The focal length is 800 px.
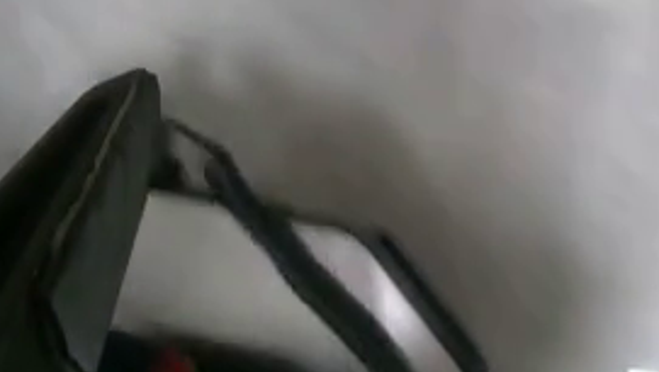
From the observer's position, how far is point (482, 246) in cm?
71.3

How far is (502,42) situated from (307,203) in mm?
235

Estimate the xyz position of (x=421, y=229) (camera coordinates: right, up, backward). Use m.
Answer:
(0.085, -0.038, -0.726)

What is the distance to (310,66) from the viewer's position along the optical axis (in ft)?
2.474

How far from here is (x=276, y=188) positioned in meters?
0.769

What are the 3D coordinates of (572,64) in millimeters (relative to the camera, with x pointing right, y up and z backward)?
(216, 108, -683)

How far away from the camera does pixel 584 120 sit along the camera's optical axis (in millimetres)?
683

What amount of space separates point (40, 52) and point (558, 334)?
1.908 feet

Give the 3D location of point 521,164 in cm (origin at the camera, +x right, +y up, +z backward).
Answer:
(17.2, 2.0, -70.0)

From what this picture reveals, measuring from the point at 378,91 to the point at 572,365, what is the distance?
301 millimetres

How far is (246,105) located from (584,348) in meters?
0.383

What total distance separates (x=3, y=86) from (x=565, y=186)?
57.2cm

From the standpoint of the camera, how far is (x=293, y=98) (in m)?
0.761

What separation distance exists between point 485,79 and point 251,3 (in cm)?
23.7

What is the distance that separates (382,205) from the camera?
73.7cm

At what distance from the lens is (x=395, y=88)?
73.1 centimetres

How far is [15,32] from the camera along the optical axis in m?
0.841

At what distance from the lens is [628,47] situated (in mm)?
668
